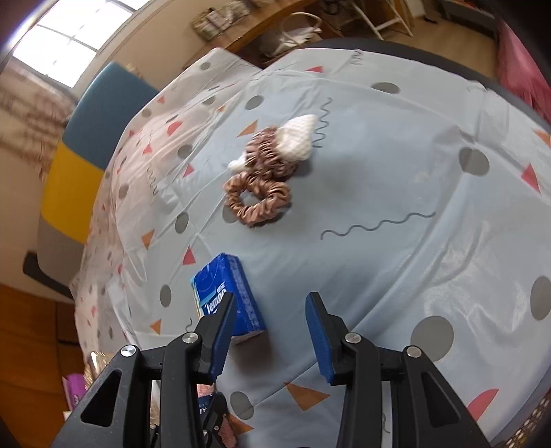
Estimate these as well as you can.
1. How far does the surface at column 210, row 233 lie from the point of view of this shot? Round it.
23 cm
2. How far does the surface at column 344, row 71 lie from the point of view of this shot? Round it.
19 cm
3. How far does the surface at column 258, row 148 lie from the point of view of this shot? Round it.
17 cm
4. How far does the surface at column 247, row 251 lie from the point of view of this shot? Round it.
20 cm
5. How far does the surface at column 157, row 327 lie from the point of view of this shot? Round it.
25 cm
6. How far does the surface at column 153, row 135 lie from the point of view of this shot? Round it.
35 cm
